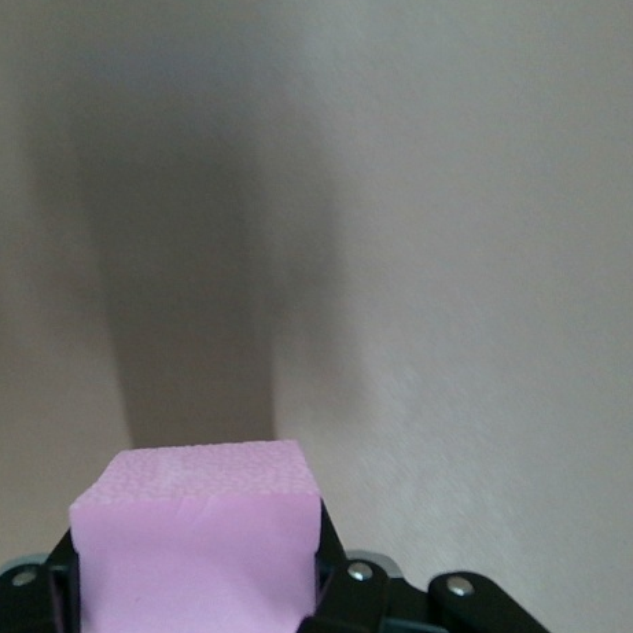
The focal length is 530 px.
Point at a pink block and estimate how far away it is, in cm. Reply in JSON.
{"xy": [194, 536], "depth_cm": 12.0}
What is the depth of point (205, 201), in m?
0.233
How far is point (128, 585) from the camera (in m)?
0.120
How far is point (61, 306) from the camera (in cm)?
24.4
